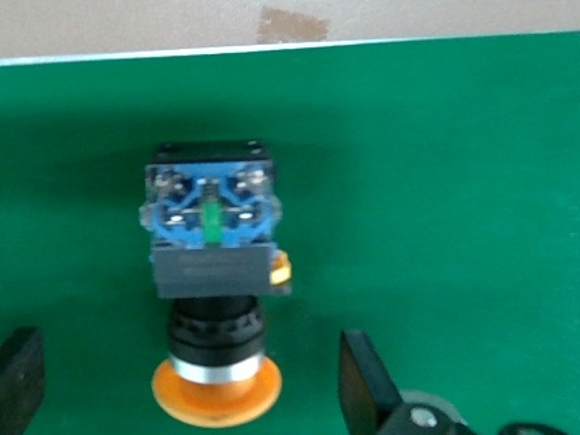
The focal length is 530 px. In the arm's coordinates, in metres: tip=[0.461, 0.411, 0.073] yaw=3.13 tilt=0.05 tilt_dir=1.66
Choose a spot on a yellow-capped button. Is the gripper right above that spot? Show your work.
Yellow-capped button: pixel (212, 275)
Where the gripper would land: (196, 346)
Gap right in the picture ~ 0.005 m
Gap up in the picture ~ 0.029 m
Picture right, in the arm's axes = (cos(yaw), sin(yaw)) = (cos(3.13), sin(3.13)) = (-1.000, 0.012)
Picture up, in the arm's axes = (-sin(yaw), cos(yaw)) = (-0.012, -1.000)
Move = gap right * picture right + gap up * picture up = 0.005 * (-1.000, 0.012) + 0.029 * (-0.012, -1.000) = (-0.005, -0.029) m
Target = tip + move = (0.461, 0.411) + (-0.005, -0.029) = (0.456, 0.382) m
Distance to move = sqrt((-0.005)**2 + (-0.029)**2) = 0.029 m
Lined up (within 0.02 m)? 0.029 >= 0.02, so no
